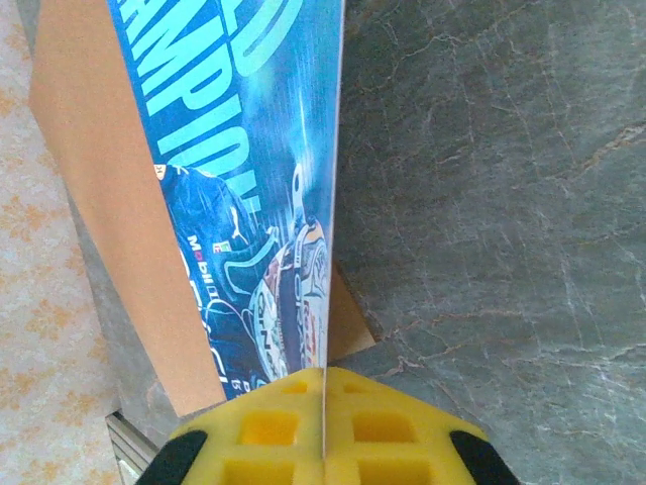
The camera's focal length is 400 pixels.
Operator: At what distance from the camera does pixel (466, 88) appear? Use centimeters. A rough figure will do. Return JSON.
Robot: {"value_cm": 15}
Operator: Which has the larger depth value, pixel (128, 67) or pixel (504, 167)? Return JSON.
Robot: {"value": "pixel (128, 67)"}
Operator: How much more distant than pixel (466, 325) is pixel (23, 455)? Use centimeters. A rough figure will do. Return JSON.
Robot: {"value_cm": 36}
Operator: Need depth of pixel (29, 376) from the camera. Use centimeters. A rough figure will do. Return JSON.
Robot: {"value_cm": 53}
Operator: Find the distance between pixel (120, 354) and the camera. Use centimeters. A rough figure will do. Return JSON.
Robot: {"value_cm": 49}
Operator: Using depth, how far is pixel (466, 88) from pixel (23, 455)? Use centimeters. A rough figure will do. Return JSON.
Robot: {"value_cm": 70}
